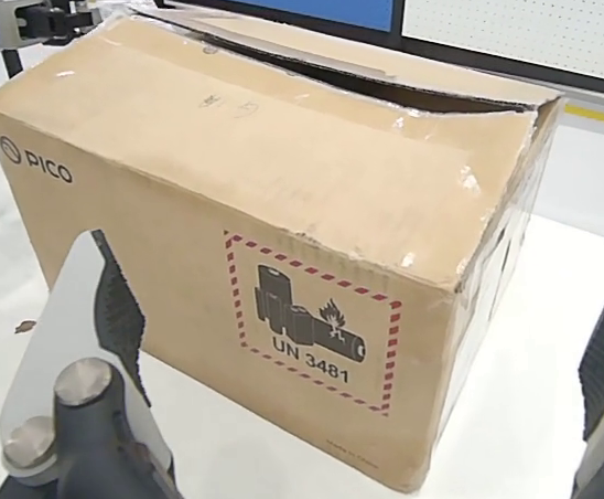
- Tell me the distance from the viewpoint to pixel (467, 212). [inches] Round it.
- Roughly 9 in.
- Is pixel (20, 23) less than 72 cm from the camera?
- yes
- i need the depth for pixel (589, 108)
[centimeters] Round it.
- Roughly 205 cm.
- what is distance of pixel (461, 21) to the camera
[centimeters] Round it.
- It's about 229 cm away.
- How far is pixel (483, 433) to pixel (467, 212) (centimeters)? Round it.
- That's roughly 18 cm.
